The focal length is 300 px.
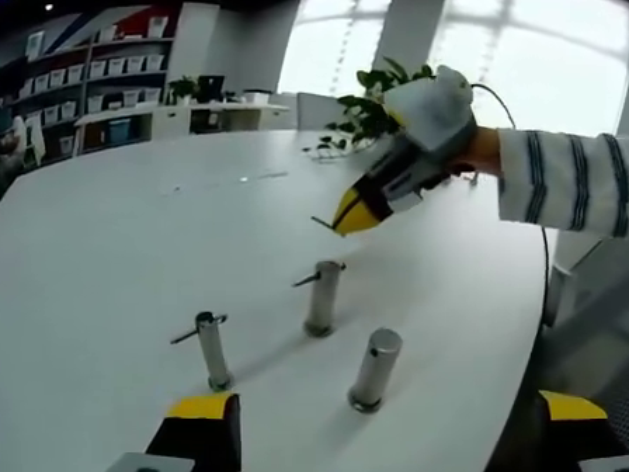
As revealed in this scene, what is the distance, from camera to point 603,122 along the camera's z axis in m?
1.33

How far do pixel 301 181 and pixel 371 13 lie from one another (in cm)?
333.0

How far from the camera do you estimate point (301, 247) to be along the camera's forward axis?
0.38 m

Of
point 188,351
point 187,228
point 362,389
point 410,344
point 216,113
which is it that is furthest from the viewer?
point 216,113

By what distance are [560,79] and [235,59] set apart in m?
5.31

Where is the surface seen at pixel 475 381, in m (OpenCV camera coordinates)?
(0.134, 0.125, 0.204)

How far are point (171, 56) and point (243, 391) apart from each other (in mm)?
5595

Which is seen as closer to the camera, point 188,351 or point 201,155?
point 188,351

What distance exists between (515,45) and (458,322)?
105.67 inches

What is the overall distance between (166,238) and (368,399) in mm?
317

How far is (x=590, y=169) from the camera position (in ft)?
0.64

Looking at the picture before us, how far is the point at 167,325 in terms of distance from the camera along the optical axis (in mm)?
232

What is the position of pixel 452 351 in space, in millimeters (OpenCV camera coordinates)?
(125, 107, 237)

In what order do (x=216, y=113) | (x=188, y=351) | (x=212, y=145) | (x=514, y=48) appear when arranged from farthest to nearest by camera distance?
1. (x=216, y=113)
2. (x=514, y=48)
3. (x=212, y=145)
4. (x=188, y=351)

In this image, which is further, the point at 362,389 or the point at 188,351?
the point at 188,351

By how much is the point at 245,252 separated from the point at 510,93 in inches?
100.22

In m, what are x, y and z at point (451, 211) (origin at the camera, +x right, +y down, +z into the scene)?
(0.306, -0.061, 0.618)

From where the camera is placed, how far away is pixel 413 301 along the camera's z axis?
303 millimetres

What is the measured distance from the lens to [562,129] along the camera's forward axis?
5.291 feet

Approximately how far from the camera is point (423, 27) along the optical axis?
223.5cm

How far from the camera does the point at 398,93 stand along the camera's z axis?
233 millimetres

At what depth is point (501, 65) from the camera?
6.057 feet

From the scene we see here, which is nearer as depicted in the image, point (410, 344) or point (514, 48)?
point (410, 344)
